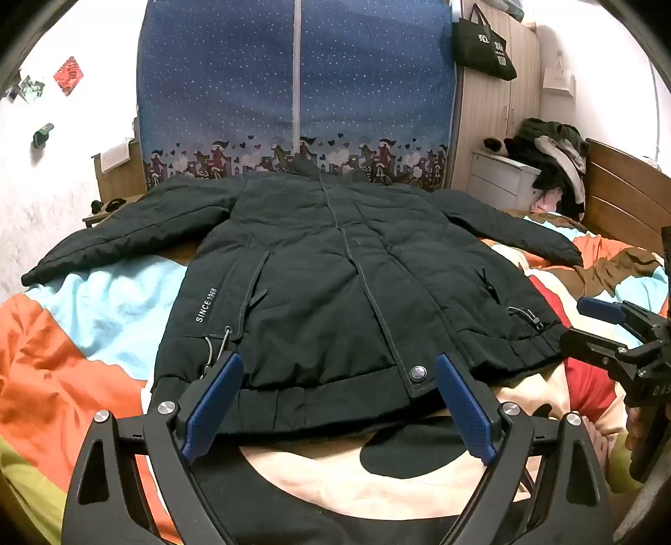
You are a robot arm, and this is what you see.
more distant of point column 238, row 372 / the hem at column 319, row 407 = the hem at column 319, row 407
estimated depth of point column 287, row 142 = 94.9 centimeters
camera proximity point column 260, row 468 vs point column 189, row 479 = point column 189, row 479
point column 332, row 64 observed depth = 78.8 centimeters
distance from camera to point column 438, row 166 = 118.5 centimeters
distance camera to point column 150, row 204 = 37.0 centimeters
